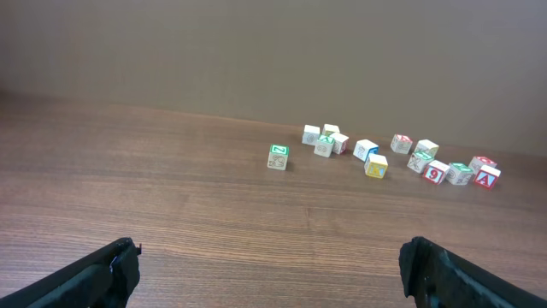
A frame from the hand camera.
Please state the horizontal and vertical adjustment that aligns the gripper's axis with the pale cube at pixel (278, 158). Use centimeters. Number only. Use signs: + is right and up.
0.6, -13.5
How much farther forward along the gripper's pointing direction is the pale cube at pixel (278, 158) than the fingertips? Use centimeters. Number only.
33.7
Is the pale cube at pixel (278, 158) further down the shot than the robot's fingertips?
no
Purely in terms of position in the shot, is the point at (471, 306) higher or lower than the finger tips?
lower
